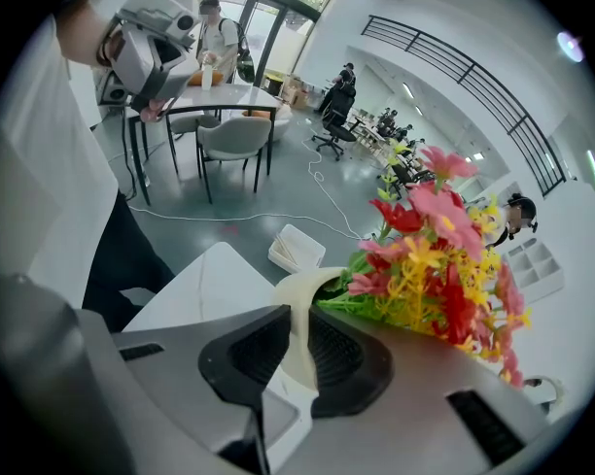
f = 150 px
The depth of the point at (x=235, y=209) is one hundred twenty-four centimetres.
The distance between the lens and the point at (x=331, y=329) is seven centimetres.
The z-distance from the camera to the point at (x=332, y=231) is one hundred fifty-four centimetres.
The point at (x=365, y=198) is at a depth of two hundred ten centimetres.
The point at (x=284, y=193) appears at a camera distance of one hundred fifty-two centimetres.
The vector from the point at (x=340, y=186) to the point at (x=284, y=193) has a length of ninety-three centimetres.
